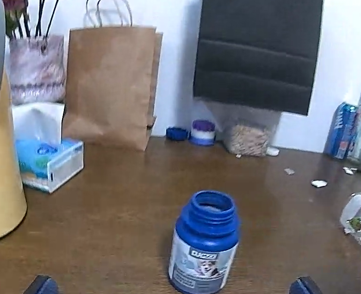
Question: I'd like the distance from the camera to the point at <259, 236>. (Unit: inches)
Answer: 14.6 inches, roughly.

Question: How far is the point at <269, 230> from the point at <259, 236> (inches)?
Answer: Roughly 1.0 inches in a straight line.

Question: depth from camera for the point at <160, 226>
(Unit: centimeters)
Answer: It's about 36.5 centimeters away.

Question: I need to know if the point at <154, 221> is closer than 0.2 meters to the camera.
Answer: No.

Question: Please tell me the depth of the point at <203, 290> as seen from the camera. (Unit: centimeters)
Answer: 25.1 centimeters.

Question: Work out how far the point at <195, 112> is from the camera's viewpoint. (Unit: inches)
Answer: Close to 27.7 inches.

